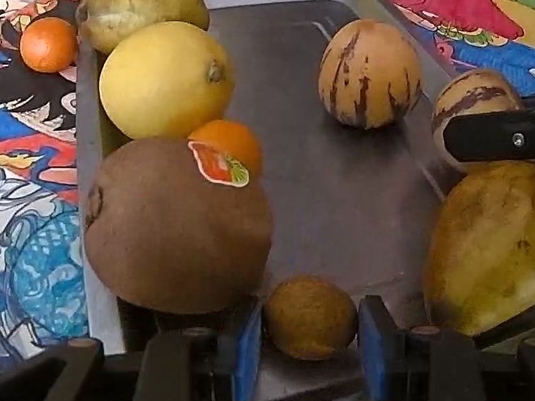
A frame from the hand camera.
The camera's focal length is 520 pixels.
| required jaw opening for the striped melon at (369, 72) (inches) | 2.0 |
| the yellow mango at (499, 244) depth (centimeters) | 15.8 |
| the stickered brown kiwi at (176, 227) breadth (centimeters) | 5.9 |
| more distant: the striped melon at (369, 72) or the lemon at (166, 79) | striped melon |
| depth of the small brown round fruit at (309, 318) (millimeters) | 148 |
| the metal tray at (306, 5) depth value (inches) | 13.7 |
